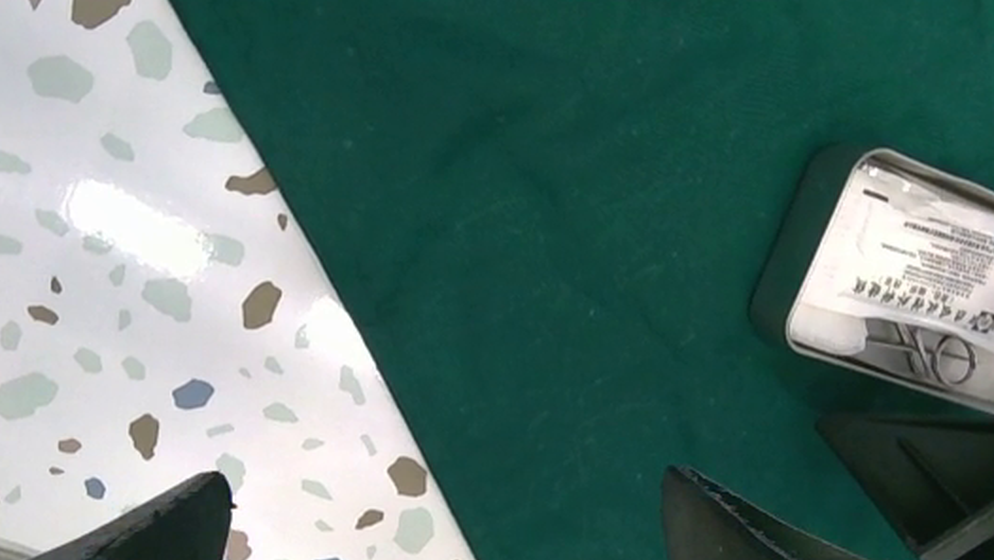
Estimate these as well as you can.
Distance of the cloth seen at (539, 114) from the gripper fingertips?
(1) 383 millimeters (2) 180 millimeters
2
